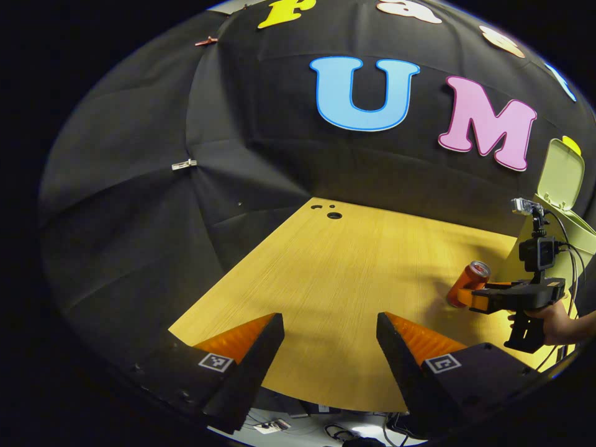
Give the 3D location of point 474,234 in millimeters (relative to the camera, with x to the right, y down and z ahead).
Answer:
(673, 46, 540)

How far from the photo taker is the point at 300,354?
0.26 meters

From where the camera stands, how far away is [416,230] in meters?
0.59

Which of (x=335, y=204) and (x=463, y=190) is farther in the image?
(x=335, y=204)

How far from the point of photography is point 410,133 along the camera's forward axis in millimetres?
485

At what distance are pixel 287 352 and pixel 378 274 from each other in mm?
290

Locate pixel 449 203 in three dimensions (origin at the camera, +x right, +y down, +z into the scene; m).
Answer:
(0.540, -0.086, 0.559)

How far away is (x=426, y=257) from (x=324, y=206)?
0.45 meters

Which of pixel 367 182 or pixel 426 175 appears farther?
pixel 367 182

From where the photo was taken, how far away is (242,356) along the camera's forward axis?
8.6 cm

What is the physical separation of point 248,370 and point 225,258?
0.76m

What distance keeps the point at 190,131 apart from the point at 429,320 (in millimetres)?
866

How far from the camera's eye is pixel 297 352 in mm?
261

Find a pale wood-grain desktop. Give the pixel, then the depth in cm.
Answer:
[334,285], 40.3 cm

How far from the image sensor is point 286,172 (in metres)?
0.74

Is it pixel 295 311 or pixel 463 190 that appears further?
pixel 463 190

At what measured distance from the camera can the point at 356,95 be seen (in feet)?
1.52

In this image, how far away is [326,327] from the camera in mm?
307

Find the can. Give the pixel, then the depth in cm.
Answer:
(469, 283), 26.2 cm
